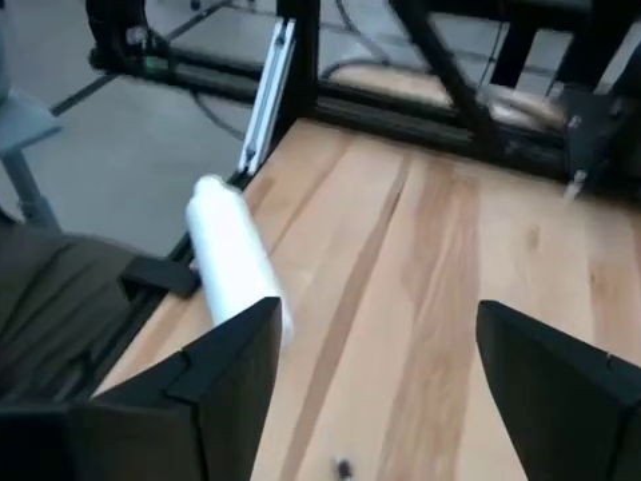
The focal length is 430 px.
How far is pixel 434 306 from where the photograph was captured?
1.105 feet

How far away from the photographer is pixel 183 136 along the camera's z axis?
1823mm

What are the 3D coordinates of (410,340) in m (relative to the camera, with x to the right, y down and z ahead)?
(0.067, 0.073, 0.316)

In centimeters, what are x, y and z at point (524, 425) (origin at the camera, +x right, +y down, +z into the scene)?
(4.0, 3.6, 8.2)

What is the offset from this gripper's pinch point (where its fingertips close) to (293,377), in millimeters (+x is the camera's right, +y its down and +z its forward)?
(-34, 74, 186)

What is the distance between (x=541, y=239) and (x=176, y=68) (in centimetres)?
46.7

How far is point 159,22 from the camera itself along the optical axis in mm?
2640

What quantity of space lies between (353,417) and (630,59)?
14.87 inches

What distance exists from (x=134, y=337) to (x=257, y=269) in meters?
0.102

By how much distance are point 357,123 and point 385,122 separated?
31 mm

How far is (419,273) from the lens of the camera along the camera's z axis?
14.09 inches

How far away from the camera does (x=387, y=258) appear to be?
368 mm

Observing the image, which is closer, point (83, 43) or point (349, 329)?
point (349, 329)

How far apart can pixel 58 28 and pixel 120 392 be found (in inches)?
118.99

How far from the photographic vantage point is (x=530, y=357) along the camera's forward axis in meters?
0.079

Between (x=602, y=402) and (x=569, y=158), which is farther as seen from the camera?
(x=569, y=158)

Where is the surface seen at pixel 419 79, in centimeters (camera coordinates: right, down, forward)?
(13.1, -21.2, 56.3)

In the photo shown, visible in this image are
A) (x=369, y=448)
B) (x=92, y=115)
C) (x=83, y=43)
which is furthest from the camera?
(x=83, y=43)

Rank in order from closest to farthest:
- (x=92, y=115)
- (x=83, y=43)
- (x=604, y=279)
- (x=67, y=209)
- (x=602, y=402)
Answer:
(x=602, y=402)
(x=604, y=279)
(x=67, y=209)
(x=92, y=115)
(x=83, y=43)

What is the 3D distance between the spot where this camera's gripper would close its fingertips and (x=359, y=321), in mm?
221

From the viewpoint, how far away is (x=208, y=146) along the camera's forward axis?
5.879 feet

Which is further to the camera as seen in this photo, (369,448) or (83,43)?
(83,43)

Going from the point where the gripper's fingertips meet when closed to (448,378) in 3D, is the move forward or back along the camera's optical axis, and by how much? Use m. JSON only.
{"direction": "forward", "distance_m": 0.188}

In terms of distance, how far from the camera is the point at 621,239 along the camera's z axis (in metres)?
0.391

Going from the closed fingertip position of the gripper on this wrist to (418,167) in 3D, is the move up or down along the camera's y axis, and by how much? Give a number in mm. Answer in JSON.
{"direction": "up", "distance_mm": 96}

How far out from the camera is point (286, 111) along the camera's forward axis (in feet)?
1.604

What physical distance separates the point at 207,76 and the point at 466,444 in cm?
48.6
